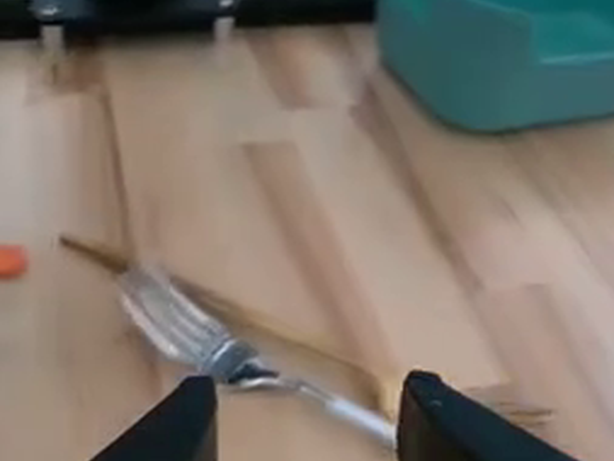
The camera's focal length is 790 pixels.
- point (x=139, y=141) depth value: 41.2 cm
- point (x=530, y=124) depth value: 45.1 cm
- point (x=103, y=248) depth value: 34.3 cm
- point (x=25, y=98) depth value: 43.3 cm
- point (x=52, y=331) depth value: 30.6 cm
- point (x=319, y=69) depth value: 48.9 cm
